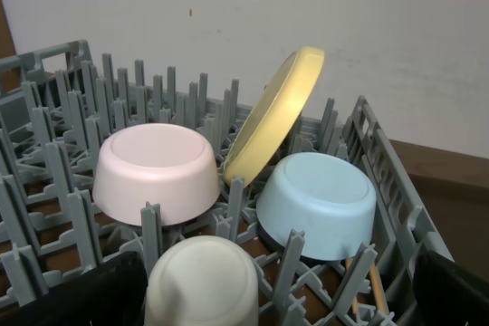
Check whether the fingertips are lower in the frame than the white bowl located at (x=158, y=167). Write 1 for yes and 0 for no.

1

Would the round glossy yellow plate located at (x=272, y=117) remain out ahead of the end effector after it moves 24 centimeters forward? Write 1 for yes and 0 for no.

0

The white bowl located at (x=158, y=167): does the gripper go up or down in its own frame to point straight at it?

down

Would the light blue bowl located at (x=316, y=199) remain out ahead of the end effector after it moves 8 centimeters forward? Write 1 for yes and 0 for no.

1

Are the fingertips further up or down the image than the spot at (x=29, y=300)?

up

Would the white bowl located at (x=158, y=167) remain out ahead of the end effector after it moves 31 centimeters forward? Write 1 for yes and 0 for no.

0

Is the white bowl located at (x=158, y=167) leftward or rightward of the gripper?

left

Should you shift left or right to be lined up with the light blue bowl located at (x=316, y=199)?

right

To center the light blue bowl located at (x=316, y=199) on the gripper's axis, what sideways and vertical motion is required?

3.4 centimeters right, then 6.1 centimeters down

